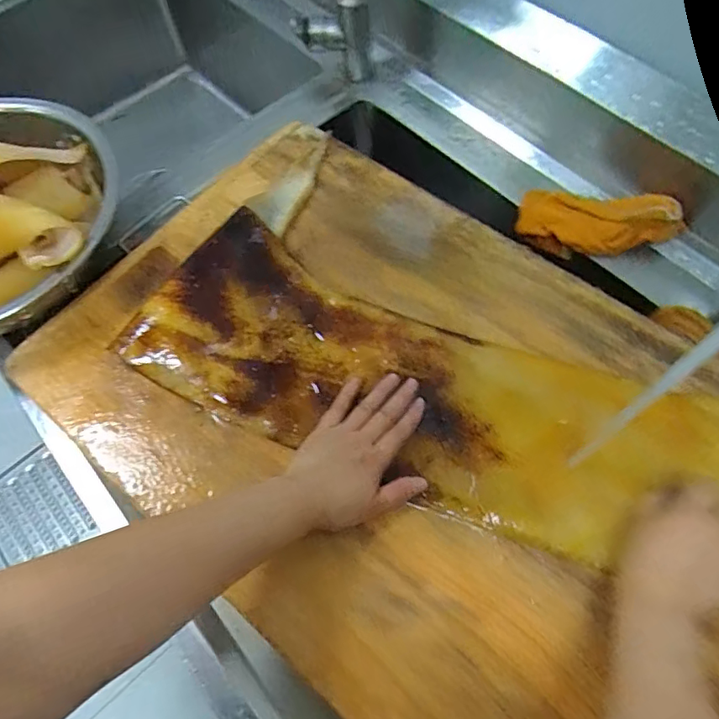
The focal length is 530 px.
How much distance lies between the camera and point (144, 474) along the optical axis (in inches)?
19.45

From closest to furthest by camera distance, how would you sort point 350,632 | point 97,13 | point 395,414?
point 350,632, point 395,414, point 97,13

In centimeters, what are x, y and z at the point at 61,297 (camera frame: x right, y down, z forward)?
(-32.4, -6.7, 57.9)

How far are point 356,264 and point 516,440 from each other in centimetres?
25.1

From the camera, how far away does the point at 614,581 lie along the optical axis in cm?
40.4

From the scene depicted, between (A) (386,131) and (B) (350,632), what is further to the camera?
(A) (386,131)

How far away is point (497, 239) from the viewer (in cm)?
57.7

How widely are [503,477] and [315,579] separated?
0.595 feet

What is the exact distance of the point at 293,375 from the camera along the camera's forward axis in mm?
520

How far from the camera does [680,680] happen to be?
30.7 centimetres

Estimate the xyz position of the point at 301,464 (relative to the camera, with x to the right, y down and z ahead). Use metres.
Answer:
(-0.048, 0.087, 0.442)

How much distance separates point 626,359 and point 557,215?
7.25 inches

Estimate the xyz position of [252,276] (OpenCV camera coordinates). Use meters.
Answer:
(-0.108, -0.084, 0.539)

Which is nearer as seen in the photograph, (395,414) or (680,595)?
(680,595)

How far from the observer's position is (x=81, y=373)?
54.4 centimetres

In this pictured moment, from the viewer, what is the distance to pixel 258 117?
29.70 inches

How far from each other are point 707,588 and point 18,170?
75.4 centimetres

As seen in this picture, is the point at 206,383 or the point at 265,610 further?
the point at 206,383

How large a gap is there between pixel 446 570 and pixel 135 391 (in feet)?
1.125

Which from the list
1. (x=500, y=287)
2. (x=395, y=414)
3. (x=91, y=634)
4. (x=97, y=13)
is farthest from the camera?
(x=97, y=13)

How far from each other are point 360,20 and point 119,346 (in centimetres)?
52.2

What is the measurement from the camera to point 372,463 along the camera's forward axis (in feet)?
1.478

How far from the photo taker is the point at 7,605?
0.874 ft
